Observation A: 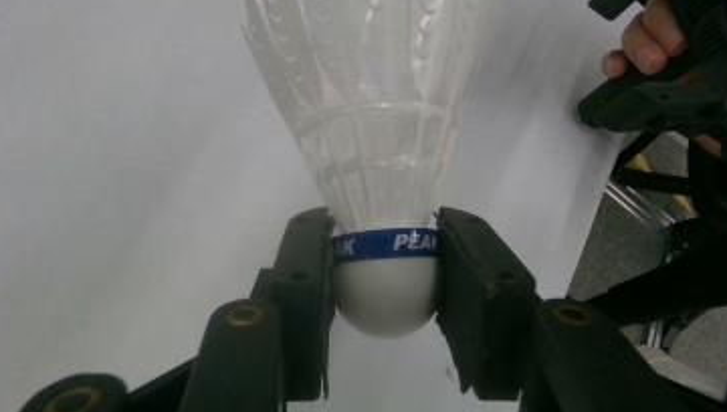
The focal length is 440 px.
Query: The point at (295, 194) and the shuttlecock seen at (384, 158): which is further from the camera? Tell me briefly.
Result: I'd go with the point at (295, 194).
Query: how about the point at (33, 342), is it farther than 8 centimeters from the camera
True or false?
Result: True
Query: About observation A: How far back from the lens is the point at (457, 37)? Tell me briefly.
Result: Roughly 9 centimeters from the viewpoint.
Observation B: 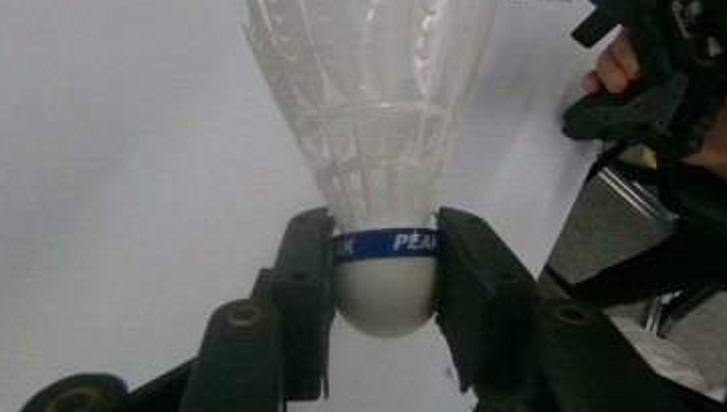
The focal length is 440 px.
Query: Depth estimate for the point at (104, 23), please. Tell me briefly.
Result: It's 26 centimeters away.
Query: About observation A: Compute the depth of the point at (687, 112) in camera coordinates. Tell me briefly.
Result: It's roughly 18 centimeters from the lens.
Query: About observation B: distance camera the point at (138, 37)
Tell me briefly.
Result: 26 centimeters.
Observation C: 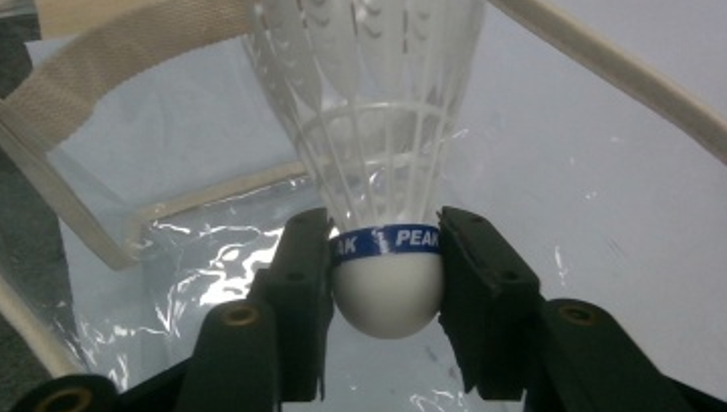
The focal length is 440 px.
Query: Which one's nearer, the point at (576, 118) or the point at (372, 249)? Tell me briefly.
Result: The point at (372, 249) is in front.
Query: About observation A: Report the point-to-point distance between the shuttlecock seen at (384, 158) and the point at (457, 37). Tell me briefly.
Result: They're about 3 centimeters apart.
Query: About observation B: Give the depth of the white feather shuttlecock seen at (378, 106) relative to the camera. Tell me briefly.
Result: That's 9 centimeters.
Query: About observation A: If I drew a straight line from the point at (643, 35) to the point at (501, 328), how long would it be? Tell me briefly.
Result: Estimated: 24 centimeters.
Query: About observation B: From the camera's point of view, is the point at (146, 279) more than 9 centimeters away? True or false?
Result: True
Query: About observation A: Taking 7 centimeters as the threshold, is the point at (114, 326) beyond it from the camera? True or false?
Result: True
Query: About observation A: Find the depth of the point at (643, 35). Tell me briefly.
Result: Roughly 24 centimeters from the viewpoint.
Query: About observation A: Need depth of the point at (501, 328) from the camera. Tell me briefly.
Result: Approximately 7 centimeters.
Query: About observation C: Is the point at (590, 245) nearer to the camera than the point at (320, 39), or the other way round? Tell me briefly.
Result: The point at (320, 39), by the look of it.
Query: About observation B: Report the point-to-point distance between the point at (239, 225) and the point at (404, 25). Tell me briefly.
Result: I'd say 19 centimeters.
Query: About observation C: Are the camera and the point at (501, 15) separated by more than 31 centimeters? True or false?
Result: True
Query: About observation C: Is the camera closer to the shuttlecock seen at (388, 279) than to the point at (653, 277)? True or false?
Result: True
